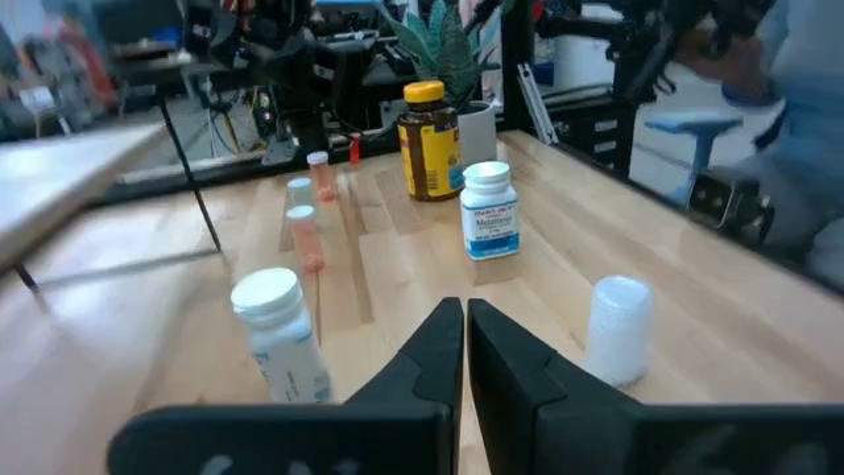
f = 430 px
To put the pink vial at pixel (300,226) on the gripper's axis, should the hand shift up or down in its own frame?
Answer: Down.
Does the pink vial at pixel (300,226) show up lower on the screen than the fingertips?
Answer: No.
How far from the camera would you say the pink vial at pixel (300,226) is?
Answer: Roughly 42.3 cm.
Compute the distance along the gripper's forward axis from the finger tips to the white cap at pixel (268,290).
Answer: Roughly 12.7 cm.
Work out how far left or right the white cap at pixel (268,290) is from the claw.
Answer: 10.2 cm left.
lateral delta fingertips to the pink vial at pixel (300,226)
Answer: 13.6 cm left.
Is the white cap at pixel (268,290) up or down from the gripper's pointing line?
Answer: Down.
